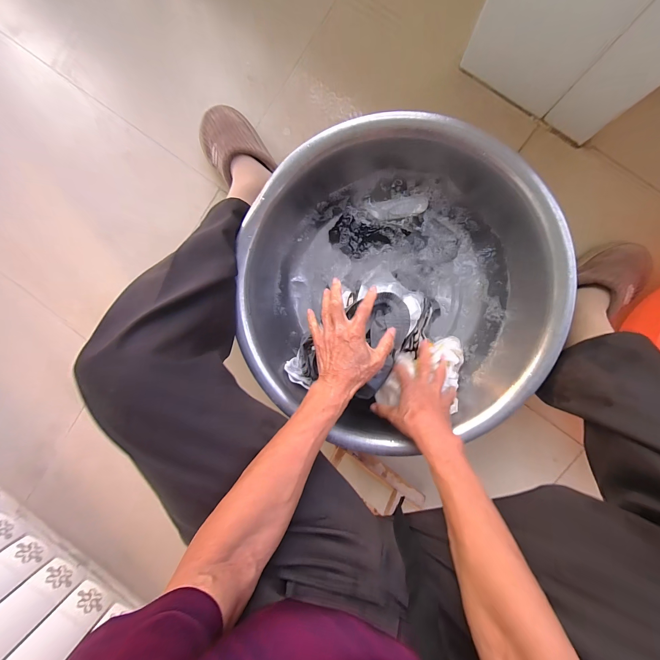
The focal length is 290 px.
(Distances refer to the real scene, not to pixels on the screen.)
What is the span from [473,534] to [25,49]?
1289 mm

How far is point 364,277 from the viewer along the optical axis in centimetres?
61.5

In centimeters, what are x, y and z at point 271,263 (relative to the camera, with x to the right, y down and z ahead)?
(-12.2, -13.9, 61.2)

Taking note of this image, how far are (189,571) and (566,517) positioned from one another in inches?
16.81

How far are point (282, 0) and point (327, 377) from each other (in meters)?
0.891

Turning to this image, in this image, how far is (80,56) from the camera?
704 mm

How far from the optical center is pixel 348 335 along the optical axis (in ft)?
1.501

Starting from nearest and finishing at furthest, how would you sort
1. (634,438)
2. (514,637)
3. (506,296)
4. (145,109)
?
(514,637), (634,438), (506,296), (145,109)

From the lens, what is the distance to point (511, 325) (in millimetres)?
621

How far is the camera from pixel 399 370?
0.541 meters

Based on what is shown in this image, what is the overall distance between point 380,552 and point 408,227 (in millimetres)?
545

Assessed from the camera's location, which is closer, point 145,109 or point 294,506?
point 294,506

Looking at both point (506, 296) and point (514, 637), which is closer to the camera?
point (514, 637)

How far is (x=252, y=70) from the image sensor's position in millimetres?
715

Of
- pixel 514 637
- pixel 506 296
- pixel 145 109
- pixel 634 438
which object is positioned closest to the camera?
pixel 514 637

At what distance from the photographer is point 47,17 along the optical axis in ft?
2.456

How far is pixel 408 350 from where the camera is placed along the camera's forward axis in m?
0.585

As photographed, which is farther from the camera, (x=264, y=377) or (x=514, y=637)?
(x=264, y=377)

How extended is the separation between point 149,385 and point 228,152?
0.450 m

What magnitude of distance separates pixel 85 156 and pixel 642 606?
1308mm

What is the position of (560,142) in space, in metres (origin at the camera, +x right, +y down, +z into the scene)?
(0.473, -0.384, 0.604)

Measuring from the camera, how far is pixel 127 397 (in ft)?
1.134

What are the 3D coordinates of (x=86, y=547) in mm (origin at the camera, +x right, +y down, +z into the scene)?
(-712, 636, 863)
